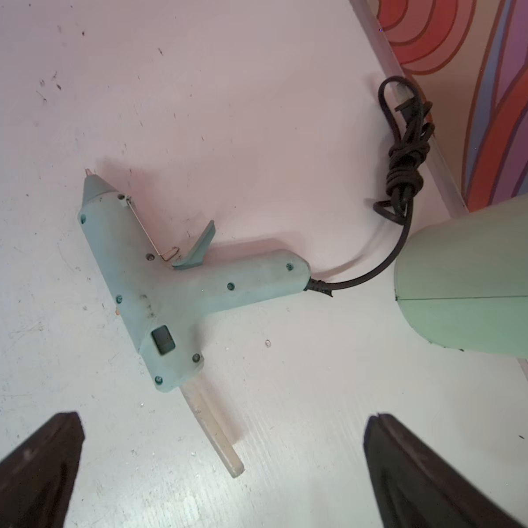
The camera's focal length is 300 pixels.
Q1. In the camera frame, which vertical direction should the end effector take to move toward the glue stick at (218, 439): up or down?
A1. Down.

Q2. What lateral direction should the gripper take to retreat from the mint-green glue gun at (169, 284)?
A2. Right.

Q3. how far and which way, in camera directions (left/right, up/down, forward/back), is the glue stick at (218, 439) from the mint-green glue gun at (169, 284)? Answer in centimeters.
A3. 3.7 centimeters right, 10.8 centimeters down and 0.1 centimeters back.

